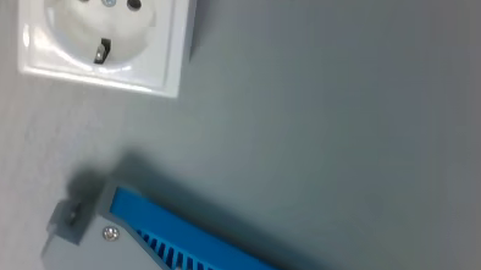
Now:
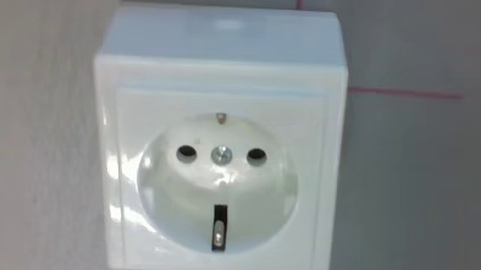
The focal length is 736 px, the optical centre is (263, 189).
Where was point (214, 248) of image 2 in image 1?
[95, 62]
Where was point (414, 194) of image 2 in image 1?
[259, 67]
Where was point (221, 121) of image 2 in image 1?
out of view
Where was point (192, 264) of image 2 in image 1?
[80, 73]
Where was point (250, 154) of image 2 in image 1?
[129, 1]
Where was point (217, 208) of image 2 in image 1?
[103, 40]
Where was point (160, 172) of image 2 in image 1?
[62, 5]
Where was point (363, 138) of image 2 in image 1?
[222, 17]
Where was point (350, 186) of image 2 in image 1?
[212, 54]
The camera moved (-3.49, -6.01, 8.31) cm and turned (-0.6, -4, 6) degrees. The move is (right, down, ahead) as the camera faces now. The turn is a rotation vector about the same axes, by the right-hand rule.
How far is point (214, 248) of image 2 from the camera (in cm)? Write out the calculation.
Match in image 1: (95, 62)
Lens distortion: small
Without the rotation = (95, 62) rotated by (0.6, 4, -6) degrees = (135, 71)
Parallax in y = 71 - 248 = -177 px
Pixels from centre = 71 - 189 = -118 px
Depth = (focal length * move down - pixels from centre * move ahead) / parallax = (736 * (-6.01) - (-118) * 8.31) / (-177) = (-4423.36 - (-980.58)) / (-177) = -3442.78 / (-177) = 19.5 cm
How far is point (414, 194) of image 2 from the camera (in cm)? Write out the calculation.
Match in image 1: (259, 67)
Lens distortion: small
Without the rotation = (259, 67) rotated by (0.6, 4, -6) degrees = (297, 57)
Parallax in y = 57 - 194 = -137 px
Pixels from centre = 57 - 189 = -132 px
Depth = (focal length * move down - pixels from centre * move ahead) / parallax = (736 * (-6.01) - (-132) * 8.31) / (-137) = (-4423.36 - (-1096.92)) / (-137) = -3326.44 / (-137) = 24.3 cm
